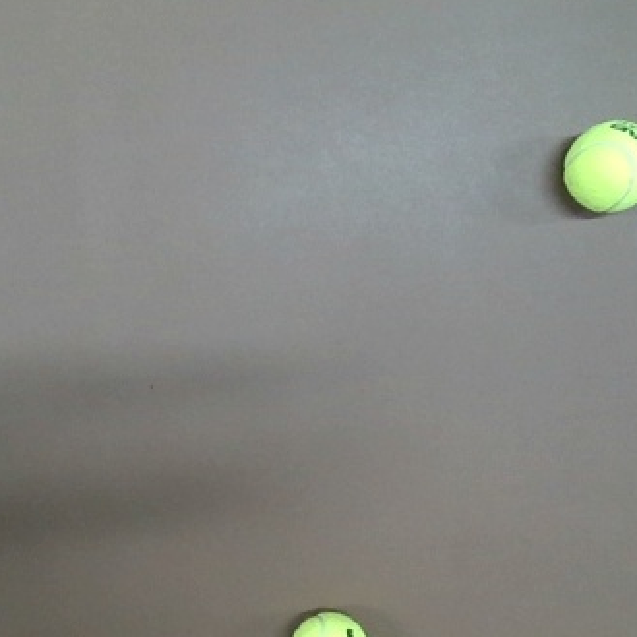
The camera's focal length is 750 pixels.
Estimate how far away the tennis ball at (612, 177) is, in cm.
53.6
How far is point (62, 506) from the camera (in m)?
0.665
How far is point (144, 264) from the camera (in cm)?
62.0
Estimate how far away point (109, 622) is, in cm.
68.6
